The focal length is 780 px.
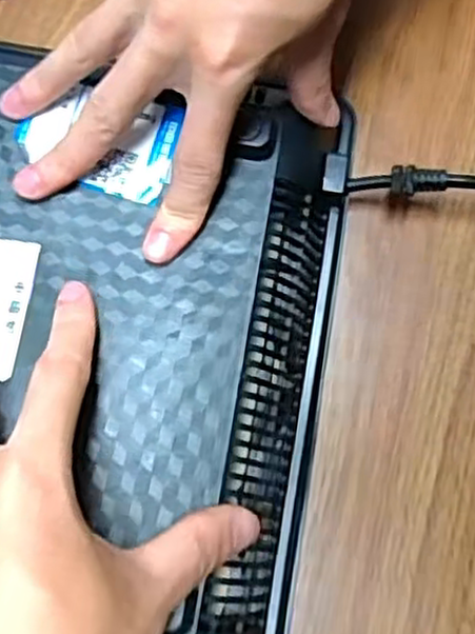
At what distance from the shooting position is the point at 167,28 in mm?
261

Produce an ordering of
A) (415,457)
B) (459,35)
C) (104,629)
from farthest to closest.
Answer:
(459,35) → (415,457) → (104,629)

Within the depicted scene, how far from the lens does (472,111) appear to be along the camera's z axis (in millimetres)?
386

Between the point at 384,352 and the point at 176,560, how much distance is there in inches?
5.56

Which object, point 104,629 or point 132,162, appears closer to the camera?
point 104,629

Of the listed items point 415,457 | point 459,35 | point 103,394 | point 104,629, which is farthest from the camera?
point 459,35

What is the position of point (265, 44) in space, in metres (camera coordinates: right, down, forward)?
(0.010, -0.093, 0.258)

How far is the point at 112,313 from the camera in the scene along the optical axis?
30.8 centimetres

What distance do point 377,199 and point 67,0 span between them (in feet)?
0.63

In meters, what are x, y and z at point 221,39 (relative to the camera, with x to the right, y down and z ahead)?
(-0.005, -0.094, 0.256)

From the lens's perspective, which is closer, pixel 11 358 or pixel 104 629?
pixel 104 629

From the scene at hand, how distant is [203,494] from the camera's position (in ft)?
0.97

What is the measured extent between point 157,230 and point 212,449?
8.5 centimetres

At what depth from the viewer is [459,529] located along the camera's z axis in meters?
0.34

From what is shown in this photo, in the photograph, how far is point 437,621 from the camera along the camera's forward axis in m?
0.34

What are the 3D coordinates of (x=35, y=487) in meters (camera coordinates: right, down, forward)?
(-0.059, 0.048, 0.235)

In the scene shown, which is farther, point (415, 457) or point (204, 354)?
point (415, 457)

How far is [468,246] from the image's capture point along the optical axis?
14.42 inches

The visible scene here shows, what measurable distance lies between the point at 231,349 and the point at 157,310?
3.3 centimetres

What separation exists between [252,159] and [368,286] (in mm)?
86

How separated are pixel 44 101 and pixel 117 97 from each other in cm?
4.6

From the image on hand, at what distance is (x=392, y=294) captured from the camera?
36.2 centimetres

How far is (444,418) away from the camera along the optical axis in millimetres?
352
